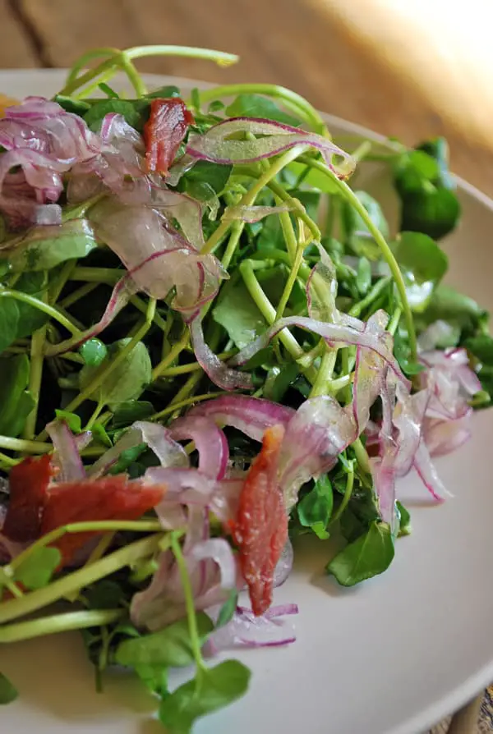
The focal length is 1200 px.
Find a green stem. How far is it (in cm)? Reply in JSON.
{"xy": [380, 244], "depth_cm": 34.8}
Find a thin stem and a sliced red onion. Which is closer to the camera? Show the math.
Thin stem: pixel (189, 602), depth ≈ 27.3 cm
Sliced red onion: pixel (328, 336), depth ≈ 31.8 cm
Comparison: 27.3 < 31.8
Closer to the camera: thin stem
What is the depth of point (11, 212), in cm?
31.1
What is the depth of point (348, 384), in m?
0.33
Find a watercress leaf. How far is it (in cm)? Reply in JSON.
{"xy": [163, 645], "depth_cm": 27.5}
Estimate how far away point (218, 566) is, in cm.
28.1
